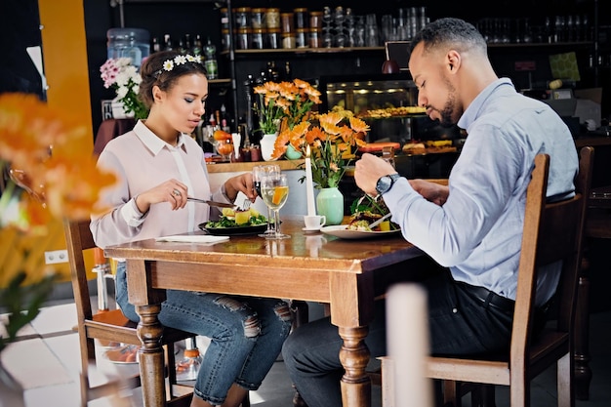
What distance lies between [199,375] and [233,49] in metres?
4.44

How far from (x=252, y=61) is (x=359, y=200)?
15.7ft

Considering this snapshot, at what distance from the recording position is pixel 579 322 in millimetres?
3203

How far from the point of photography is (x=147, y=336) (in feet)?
7.85

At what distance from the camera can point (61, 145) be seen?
0.50 metres

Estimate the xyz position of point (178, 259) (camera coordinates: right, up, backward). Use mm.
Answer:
(-362, -158, -2186)

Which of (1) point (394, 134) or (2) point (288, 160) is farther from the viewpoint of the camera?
(1) point (394, 134)

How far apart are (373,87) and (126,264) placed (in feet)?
13.2

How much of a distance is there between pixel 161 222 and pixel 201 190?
0.87ft

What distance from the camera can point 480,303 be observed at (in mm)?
2020

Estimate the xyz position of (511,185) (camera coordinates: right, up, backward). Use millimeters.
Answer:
(513, 44, -1912)

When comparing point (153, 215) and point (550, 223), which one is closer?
point (550, 223)

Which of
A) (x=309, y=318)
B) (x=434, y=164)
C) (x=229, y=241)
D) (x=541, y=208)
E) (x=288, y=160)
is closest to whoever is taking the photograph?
(x=541, y=208)

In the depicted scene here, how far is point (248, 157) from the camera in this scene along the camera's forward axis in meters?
4.88

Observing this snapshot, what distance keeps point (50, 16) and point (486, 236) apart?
16.7 feet

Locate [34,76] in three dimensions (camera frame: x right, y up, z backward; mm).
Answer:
(-2153, 1009, -6113)

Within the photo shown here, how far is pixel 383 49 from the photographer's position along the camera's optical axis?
6.88m

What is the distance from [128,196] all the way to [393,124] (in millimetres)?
3830

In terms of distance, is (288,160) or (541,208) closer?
(541,208)

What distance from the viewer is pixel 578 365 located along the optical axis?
320 cm

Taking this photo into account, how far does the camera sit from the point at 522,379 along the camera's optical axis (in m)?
1.89

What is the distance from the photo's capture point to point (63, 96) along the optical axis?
623 centimetres

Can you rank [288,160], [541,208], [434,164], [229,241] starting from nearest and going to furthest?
[541,208]
[229,241]
[288,160]
[434,164]
